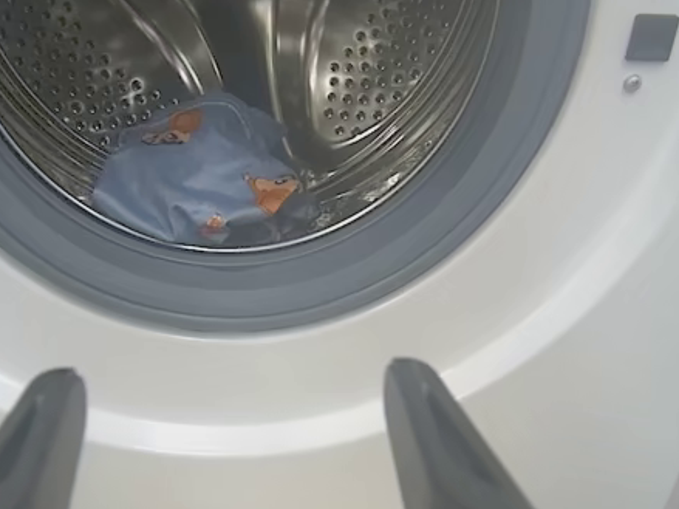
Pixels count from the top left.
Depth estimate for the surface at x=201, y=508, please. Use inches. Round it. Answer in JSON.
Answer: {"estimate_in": 18}
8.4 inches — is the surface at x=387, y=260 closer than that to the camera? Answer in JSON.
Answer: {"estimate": false}
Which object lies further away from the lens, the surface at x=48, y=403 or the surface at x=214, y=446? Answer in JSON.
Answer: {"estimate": "surface at x=214, y=446"}
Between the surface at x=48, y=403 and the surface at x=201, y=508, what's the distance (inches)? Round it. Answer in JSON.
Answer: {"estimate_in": 16}
